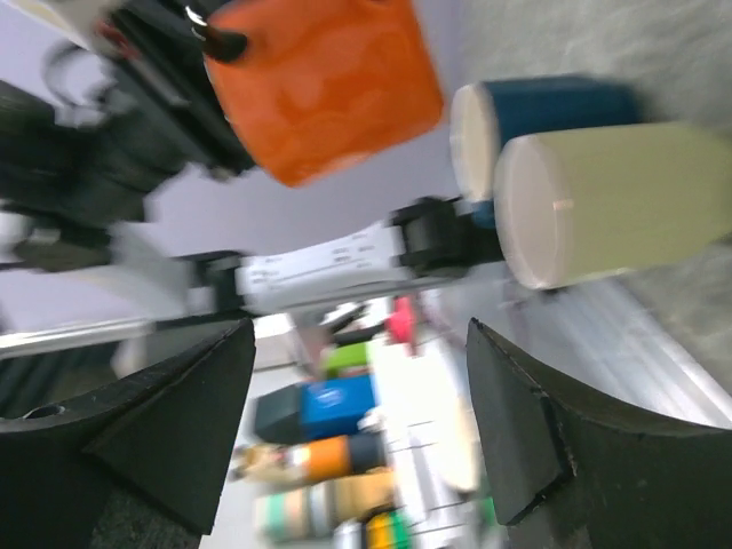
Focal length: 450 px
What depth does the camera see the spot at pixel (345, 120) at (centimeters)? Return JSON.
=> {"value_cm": 18.5}
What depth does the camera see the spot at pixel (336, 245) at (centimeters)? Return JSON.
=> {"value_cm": 50.8}
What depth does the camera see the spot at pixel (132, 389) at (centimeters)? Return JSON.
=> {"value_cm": 8.6}
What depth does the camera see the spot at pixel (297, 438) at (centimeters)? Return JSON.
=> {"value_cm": 290.3}
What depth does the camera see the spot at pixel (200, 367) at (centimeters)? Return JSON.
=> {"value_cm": 10.2}
